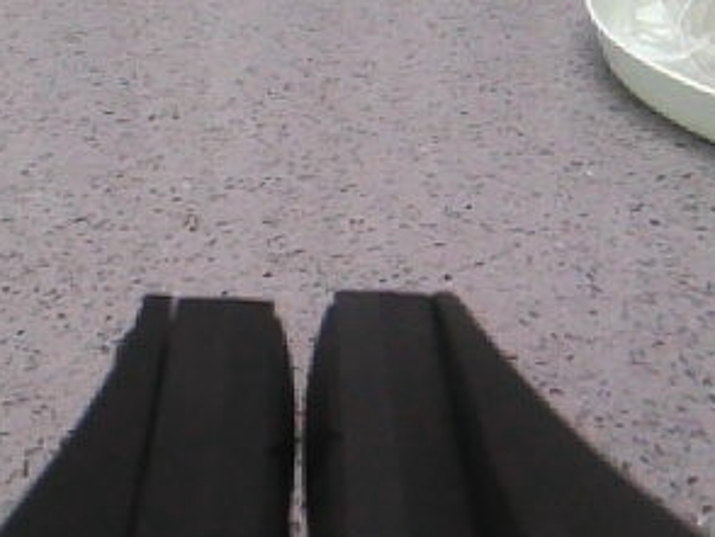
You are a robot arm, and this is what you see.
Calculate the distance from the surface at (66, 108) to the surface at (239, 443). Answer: 28 cm
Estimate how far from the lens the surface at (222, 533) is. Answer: 8 cm
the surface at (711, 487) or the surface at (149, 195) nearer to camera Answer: the surface at (711, 487)
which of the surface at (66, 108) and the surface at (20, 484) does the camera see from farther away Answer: the surface at (66, 108)
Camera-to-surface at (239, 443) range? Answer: 9 cm
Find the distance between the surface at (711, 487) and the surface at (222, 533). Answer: 16 cm
